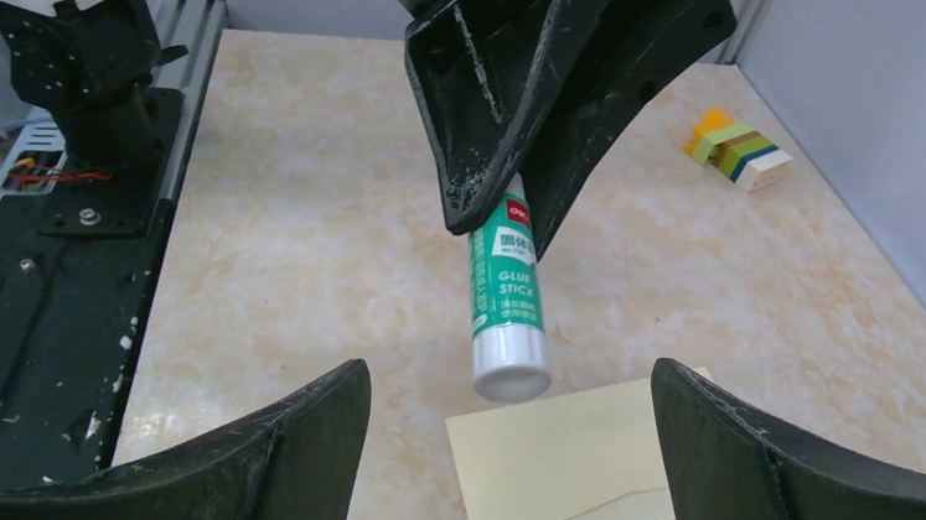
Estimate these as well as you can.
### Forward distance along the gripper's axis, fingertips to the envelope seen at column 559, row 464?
about 73 mm

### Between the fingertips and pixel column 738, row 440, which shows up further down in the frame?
pixel column 738, row 440

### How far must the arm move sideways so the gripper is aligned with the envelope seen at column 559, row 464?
28 mm to the right

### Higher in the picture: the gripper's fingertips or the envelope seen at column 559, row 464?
the gripper's fingertips

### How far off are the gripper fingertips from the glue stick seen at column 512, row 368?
about 24 mm

